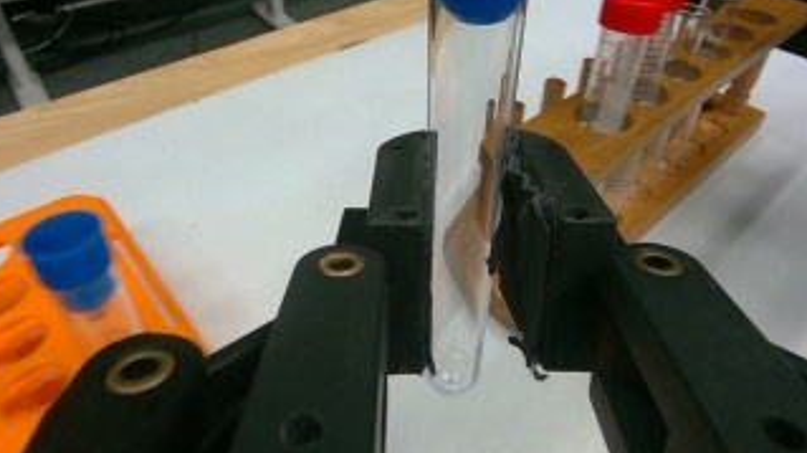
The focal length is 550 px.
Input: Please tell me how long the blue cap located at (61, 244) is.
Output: I'd guess 23 mm.
